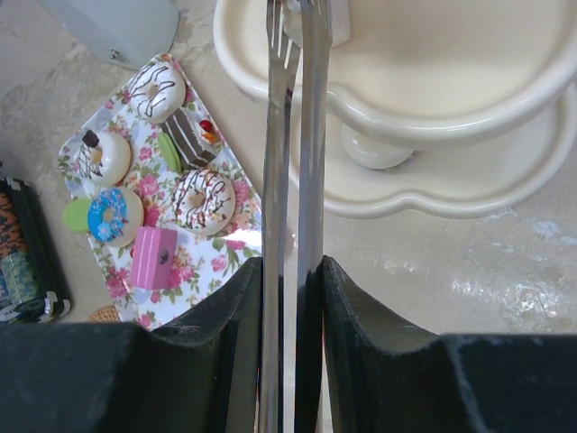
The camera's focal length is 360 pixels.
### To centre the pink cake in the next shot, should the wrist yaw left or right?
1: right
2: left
2

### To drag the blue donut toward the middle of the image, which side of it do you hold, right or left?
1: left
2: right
2

